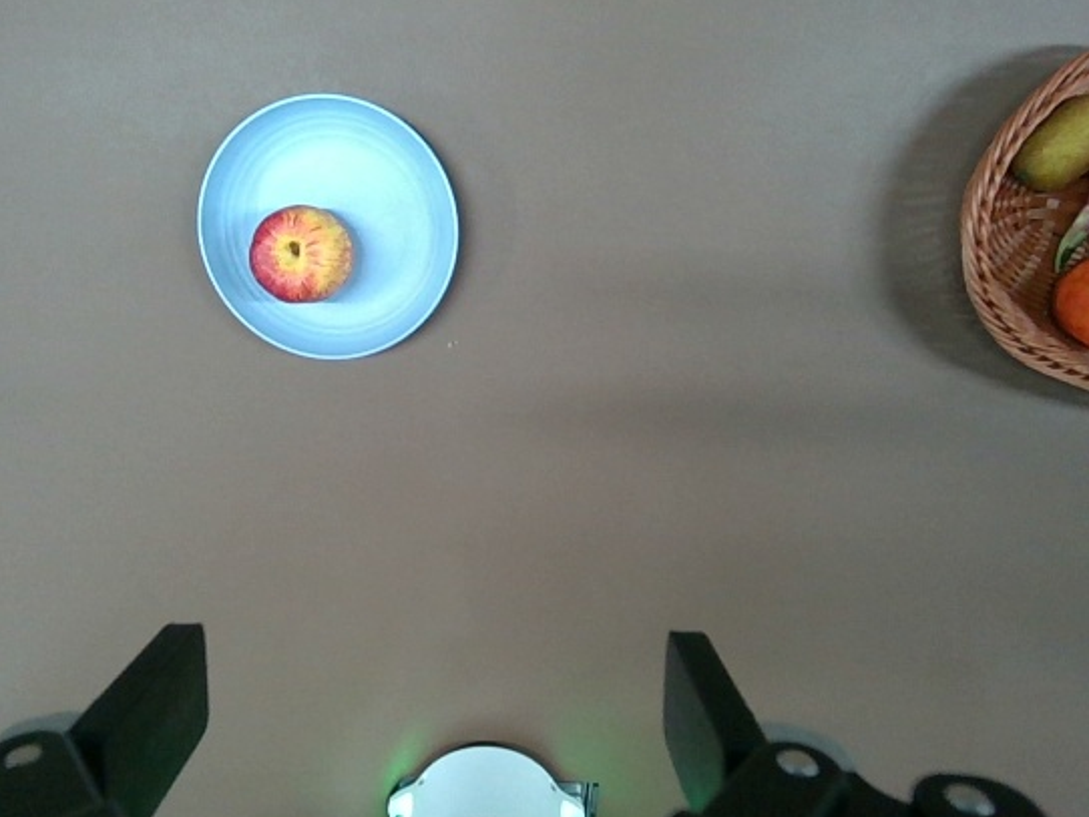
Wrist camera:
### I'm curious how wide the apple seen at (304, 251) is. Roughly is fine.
Roughly 7 centimeters.

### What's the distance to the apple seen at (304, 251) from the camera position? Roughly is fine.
Roughly 56 centimeters.

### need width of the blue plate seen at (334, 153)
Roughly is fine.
Roughly 20 centimeters.

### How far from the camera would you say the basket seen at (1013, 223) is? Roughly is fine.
Roughly 58 centimeters.

